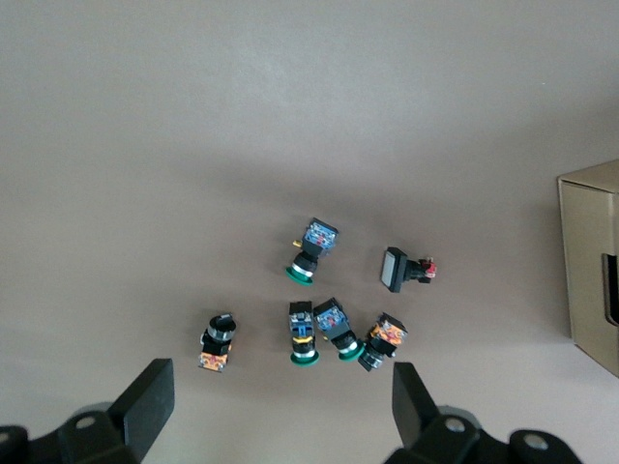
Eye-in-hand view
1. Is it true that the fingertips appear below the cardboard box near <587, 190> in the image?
yes
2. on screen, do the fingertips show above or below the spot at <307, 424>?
above
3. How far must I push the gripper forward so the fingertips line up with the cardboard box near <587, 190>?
around 253 mm
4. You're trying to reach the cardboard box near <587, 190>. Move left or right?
right
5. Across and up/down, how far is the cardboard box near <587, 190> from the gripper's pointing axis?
right 317 mm, then up 78 mm
